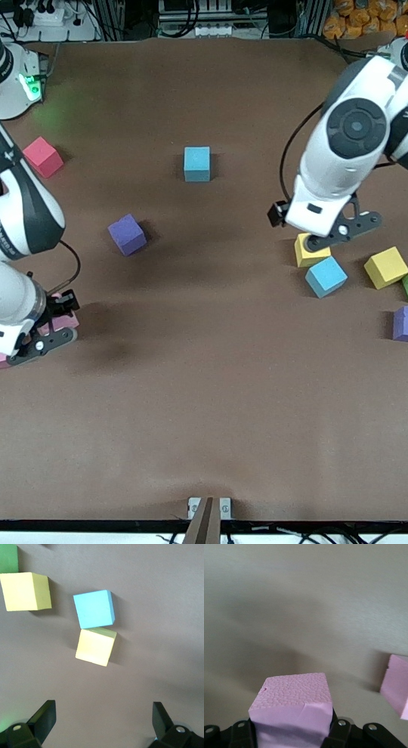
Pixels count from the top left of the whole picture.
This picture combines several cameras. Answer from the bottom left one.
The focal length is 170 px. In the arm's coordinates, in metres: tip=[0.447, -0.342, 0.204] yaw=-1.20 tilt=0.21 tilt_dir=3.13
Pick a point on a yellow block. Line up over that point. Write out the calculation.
Yellow block: at (95, 647)
Going straight down, the gripper lands at: (117, 649)
Gap right in the image ≈ -0.038 m
Gap up in the image ≈ 0.021 m
Image right, in the arm's axes = (cos(yaw), sin(yaw)) = (cos(-1.20), sin(-1.20)) = (0.362, -0.932)
Image up, in the arm's axes = (-sin(yaw), cos(yaw)) = (0.932, 0.362)
Move = gap right × image right + gap up × image up = -0.038 × (0.362, -0.932) + 0.021 × (0.932, 0.362) = (0.006, 0.043) m
Goal = tip + move = (0.447, -0.342) + (0.006, 0.043) = (0.453, -0.299) m
Distance to move = √(0.006² + 0.043²) = 0.043 m
Already lined up (within 0.02 m)? 0.043 ≥ 0.02, so no
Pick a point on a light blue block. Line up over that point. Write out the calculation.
Light blue block: at (94, 608)
Going straight down, the gripper lands at: (117, 649)
Gap right in the image ≈ -0.035 m
Gap up in the image ≈ 0.091 m
Image right, in the arm's axes = (cos(yaw), sin(yaw)) = (cos(-1.20), sin(-1.20)) = (0.362, -0.932)
Image up, in the arm's axes = (-sin(yaw), cos(yaw)) = (0.932, 0.362)
Move = gap right × image right + gap up × image up = -0.035 × (0.362, -0.932) + 0.091 × (0.932, 0.362) = (0.072, 0.066) m
Goal = tip + move = (0.447, -0.342) + (0.072, 0.066) = (0.519, -0.276) m
Distance to move = √(0.072² + 0.066²) = 0.098 m
Already lined up (within 0.02 m)? 0.098 ≥ 0.02, so no
